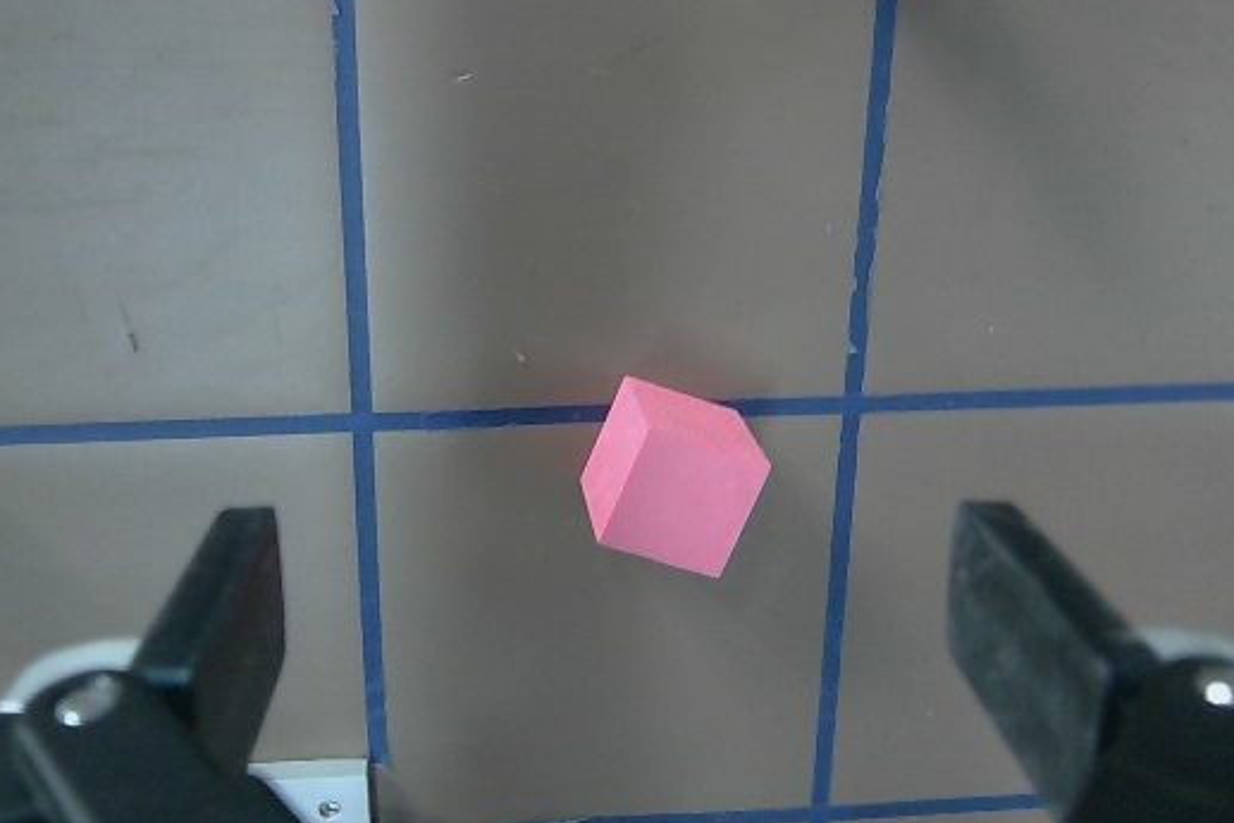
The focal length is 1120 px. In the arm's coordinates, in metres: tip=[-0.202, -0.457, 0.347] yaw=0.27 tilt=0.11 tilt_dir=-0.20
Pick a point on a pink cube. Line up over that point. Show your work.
Pink cube: at (676, 471)
Where the gripper would land: (501, 143)
Offset right in the picture ≈ 0.068 m
Offset up in the picture ≈ -0.133 m
Picture right, in the arm's axes = (cos(yaw), sin(yaw)) = (cos(0.27), sin(0.27)) = (0.964, 0.267)
Picture up, in the arm's axes = (-sin(yaw), cos(yaw)) = (-0.267, 0.964)
Move = offset right × picture right + offset up × picture up = 0.068 × (0.964, 0.267) + (-0.133) × (-0.267, 0.964) = (0.101, -0.110) m
New position = tip + move = (-0.202, -0.457) + (0.101, -0.110) = (-0.101, -0.567) m
Length of the move = √(0.101² + (-0.110)²) = 0.149 m
Lined up to begin with (within 0.02 m)? 0.149 ≥ 0.02, so no
